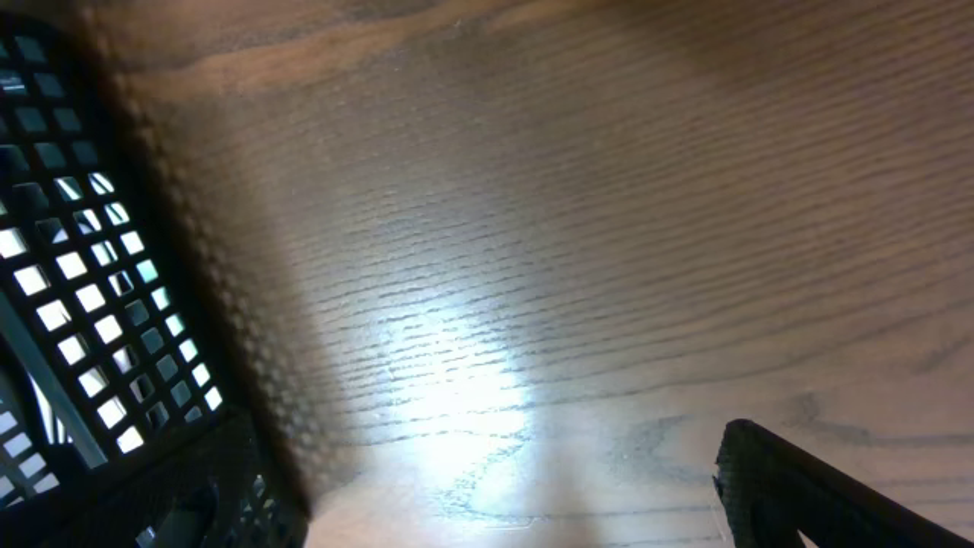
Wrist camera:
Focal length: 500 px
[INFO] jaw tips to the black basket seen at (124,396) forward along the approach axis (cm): 6.3
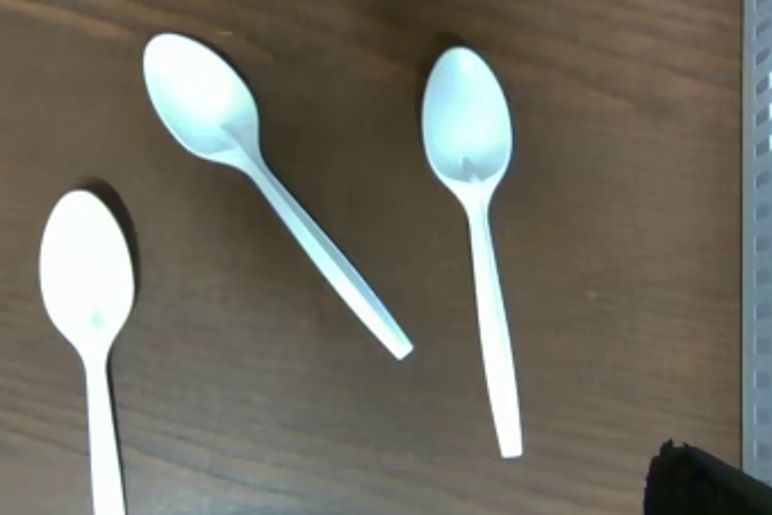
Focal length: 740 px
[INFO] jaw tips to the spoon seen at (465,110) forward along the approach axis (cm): 23.1
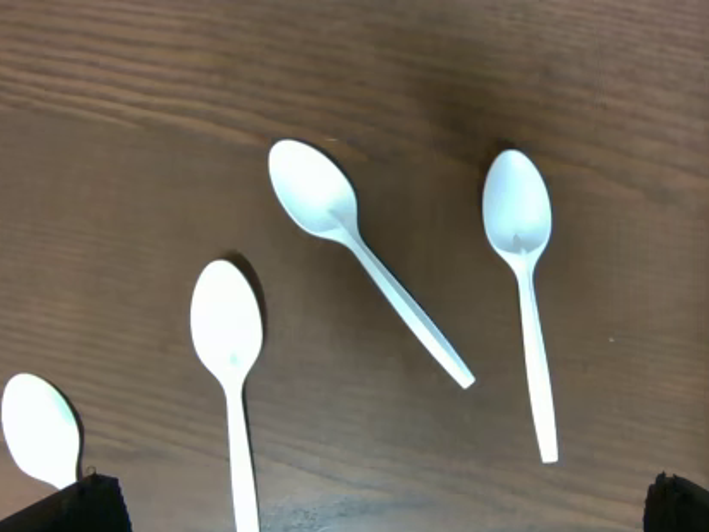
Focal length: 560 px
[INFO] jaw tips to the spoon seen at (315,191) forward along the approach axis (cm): 23.6
